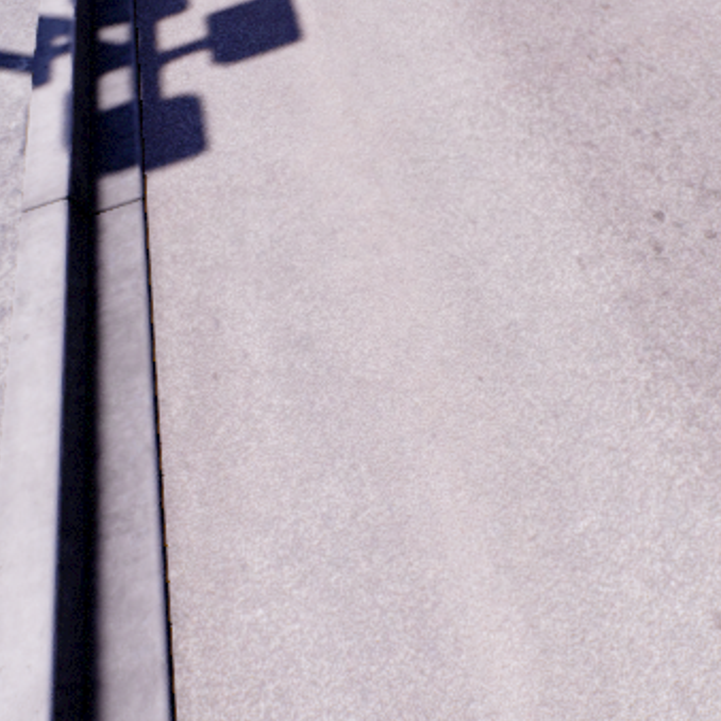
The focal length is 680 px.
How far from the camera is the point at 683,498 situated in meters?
3.04

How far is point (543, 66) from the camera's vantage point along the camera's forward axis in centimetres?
433

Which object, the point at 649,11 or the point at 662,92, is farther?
the point at 649,11

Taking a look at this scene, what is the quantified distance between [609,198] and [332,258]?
1.66m

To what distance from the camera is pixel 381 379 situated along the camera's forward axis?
365cm

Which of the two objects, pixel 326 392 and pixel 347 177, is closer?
pixel 326 392

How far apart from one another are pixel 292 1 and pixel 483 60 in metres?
1.86

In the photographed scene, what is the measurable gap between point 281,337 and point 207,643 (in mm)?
1534

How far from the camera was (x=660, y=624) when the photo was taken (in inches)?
114

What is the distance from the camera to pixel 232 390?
3.85m

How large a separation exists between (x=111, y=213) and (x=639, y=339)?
342 cm

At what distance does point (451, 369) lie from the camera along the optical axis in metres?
3.58

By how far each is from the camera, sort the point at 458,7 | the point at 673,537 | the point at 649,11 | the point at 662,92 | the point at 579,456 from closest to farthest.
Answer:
1. the point at 673,537
2. the point at 579,456
3. the point at 662,92
4. the point at 649,11
5. the point at 458,7

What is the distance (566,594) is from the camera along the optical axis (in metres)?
3.02

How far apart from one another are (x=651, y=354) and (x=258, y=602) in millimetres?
2215

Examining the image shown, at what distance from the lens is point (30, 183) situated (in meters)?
4.57

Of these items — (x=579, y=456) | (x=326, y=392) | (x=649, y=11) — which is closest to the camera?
(x=579, y=456)

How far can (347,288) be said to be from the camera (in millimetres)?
3949

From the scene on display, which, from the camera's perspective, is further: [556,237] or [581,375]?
[556,237]

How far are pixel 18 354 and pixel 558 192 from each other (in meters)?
3.22

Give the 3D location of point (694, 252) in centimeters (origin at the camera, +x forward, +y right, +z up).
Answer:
(351, 180, 59)

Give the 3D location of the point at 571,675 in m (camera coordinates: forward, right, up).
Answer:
(2.90, 0.86, -1.23)

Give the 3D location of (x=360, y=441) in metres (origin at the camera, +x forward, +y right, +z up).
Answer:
(3.54, 0.01, -0.38)
